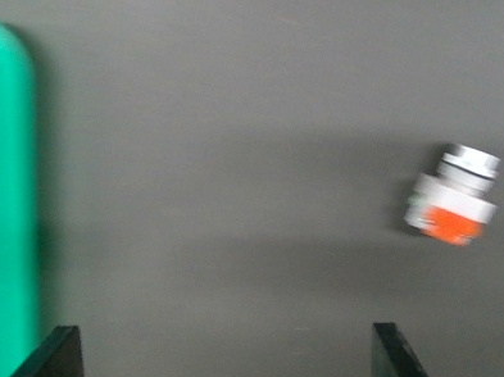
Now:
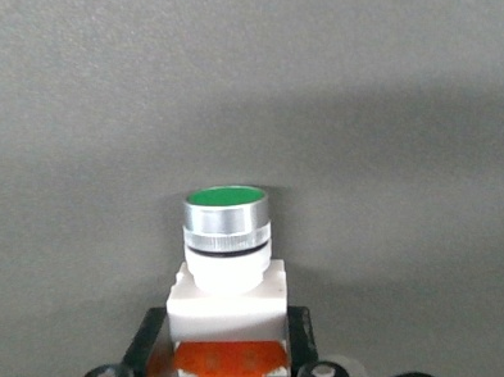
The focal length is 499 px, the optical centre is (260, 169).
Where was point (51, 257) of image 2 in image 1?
[357, 162]
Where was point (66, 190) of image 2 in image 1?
[376, 129]
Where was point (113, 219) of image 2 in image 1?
[395, 148]
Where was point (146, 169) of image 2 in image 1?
[420, 125]
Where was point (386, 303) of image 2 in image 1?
out of view
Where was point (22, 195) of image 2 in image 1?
[353, 127]
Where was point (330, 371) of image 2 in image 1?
on the gripper
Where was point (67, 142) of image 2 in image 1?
[384, 105]
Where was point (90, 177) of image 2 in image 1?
[390, 124]
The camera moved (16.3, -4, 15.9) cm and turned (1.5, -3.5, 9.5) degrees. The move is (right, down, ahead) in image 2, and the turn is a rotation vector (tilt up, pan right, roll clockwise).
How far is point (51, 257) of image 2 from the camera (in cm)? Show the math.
Match in image 1: (357, 162)
Lens distortion: small
Without the rotation = (357, 162) rotated by (-1.5, 3.5, -9.5) degrees = (387, 156)
Shift in x = 387 − 51 = 336 px
Pixels from centre = 387 − 260 = 127 px
Depth = (focal length × move right − pixels from centre × move ahead) / shift = (499 × 16.3 − 127 × 15.9) / 336 = (8133.7 − 2019.3) / 336 = 6114.4 / 336 = 18.2 cm
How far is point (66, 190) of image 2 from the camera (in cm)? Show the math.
Match in image 1: (376, 129)
Lens distortion: small
Without the rotation = (376, 129) rotated by (-1.5, 3.5, -9.5) degrees = (401, 120)
Shift in x = 401 − 66 = 335 px
Pixels from centre = 401 − 260 = 141 px
Depth = (focal length × move right − pixels from centre × move ahead) / shift = (499 × 16.3 − 141 × 15.9) / 335 = (8133.7 − 2241.9) / 335 = 5891.8 / 335 = 17.6 cm
